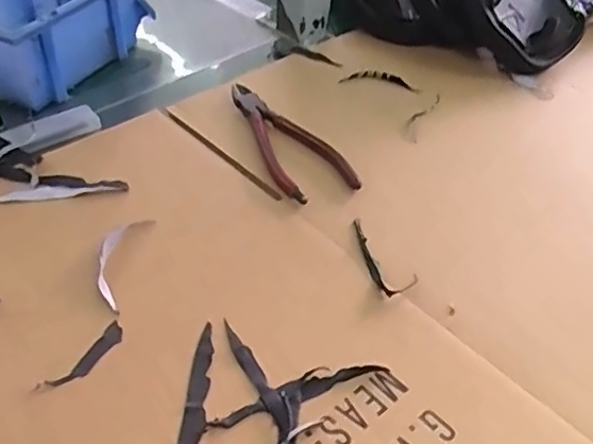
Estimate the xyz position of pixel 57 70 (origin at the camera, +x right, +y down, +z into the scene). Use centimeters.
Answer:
(-21.3, -13.5, 56.2)

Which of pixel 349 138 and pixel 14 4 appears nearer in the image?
pixel 349 138

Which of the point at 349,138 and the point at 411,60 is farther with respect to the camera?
the point at 411,60

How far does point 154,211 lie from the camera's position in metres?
0.438

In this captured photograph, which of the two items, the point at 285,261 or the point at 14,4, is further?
the point at 14,4

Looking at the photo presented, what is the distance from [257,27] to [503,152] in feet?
0.988

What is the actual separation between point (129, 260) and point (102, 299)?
0.107ft

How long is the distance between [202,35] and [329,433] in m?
0.469

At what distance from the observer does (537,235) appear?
444mm

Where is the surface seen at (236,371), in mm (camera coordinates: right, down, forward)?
(-33, 83, 351)

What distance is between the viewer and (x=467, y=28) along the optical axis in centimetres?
60.3

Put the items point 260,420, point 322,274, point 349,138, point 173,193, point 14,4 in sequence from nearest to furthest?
1. point 260,420
2. point 322,274
3. point 173,193
4. point 349,138
5. point 14,4

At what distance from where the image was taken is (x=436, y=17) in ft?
2.011

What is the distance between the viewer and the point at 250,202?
0.454 meters

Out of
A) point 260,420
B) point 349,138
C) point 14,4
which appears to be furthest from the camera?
point 14,4

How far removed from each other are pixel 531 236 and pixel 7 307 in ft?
1.140

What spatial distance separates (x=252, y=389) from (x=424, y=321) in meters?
0.116

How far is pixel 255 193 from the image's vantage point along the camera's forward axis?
462 millimetres

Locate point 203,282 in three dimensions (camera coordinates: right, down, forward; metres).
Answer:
(-0.058, 0.037, 0.391)

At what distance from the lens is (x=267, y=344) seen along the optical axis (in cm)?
36.6

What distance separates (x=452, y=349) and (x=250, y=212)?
0.546 feet

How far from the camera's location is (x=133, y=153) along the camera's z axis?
489 mm

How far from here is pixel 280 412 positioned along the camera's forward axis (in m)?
0.334
